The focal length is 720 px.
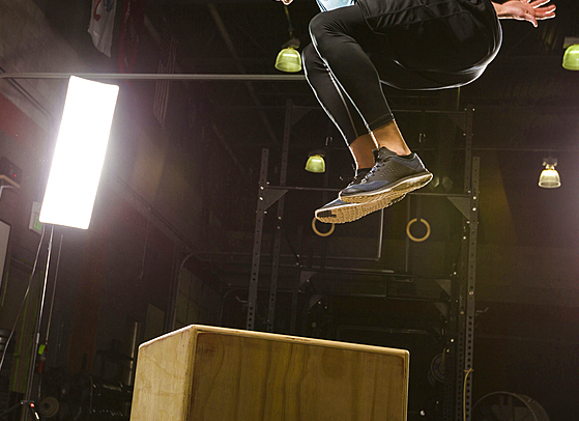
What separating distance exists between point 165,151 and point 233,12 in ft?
9.09

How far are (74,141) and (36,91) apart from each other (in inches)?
131

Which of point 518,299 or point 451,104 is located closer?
point 451,104

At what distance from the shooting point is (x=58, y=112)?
925 cm

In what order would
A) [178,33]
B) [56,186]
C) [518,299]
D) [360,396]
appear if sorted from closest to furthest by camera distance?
[360,396], [56,186], [178,33], [518,299]

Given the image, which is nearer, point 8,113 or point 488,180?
point 8,113

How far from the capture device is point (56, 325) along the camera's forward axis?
974 centimetres

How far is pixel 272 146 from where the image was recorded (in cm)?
1591

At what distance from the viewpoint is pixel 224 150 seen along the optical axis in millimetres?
16265

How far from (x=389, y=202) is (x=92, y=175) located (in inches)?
147

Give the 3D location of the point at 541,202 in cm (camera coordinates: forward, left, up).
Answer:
(1557, -551, 17)

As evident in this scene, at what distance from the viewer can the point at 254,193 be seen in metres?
17.3

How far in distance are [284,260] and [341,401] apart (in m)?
13.0

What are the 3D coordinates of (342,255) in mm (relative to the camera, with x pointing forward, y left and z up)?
(15031, -1108, -938)

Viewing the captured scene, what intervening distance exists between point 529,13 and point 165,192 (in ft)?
35.3

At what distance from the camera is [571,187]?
15.4 meters

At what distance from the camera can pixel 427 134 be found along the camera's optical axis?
13109 millimetres

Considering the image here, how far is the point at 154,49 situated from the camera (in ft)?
36.6

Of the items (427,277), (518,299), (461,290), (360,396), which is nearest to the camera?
(360,396)

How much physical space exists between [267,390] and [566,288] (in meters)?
14.1

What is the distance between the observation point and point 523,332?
14248 mm

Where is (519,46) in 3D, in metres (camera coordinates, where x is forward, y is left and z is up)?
(11.27, -3.66, 2.61)

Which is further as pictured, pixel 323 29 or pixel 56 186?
pixel 56 186
